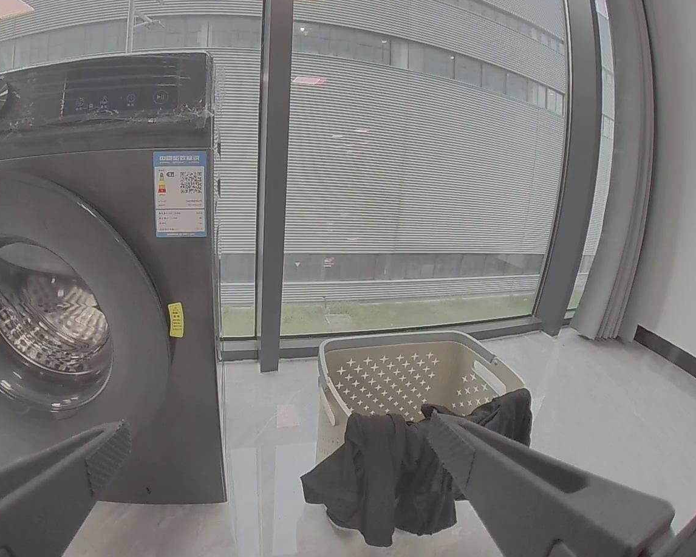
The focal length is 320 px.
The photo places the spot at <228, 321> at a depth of 1.089 m.
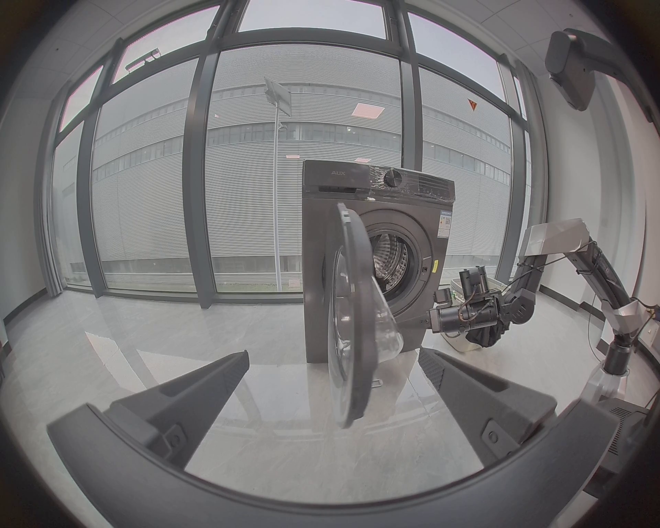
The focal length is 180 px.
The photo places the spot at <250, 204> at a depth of 1.107 m.
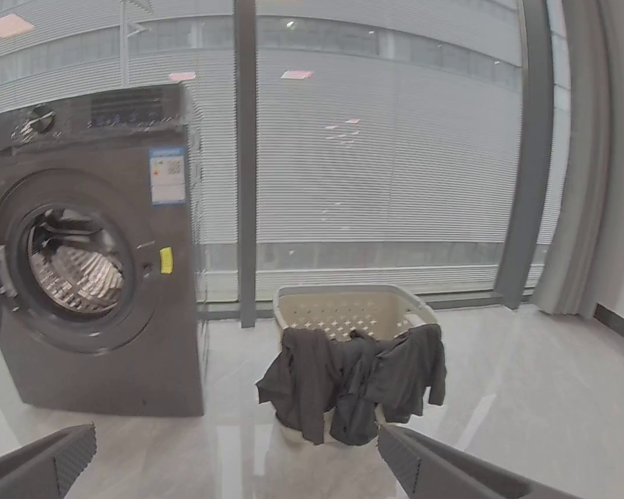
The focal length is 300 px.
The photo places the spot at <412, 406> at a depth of 0.643 m.
